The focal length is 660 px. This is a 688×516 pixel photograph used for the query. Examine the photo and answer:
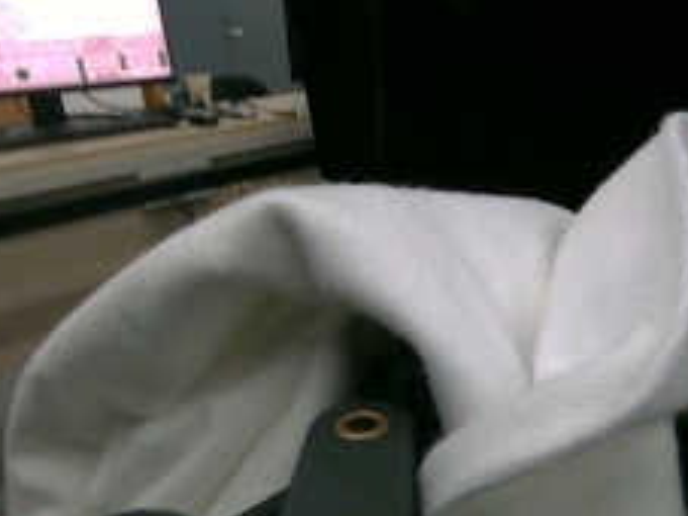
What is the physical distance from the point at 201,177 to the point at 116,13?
69.0 cm

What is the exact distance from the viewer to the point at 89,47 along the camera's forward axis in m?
1.849

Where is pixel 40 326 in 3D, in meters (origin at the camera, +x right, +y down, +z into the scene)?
(-0.621, 0.144, 1.477)

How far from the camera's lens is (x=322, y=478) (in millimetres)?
66

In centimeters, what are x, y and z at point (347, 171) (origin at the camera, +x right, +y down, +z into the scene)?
(1.3, -20.6, 160.9)

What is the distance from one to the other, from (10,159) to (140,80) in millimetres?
599

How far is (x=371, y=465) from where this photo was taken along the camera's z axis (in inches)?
2.65

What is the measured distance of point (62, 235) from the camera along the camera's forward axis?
1448mm

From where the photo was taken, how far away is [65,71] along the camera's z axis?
1.829 meters

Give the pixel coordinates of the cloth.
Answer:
[534, 374]

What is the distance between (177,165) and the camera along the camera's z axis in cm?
149.1

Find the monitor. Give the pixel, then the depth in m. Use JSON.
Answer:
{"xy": [1, 10], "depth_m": 1.728}

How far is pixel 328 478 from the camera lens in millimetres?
66

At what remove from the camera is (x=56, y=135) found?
5.576ft
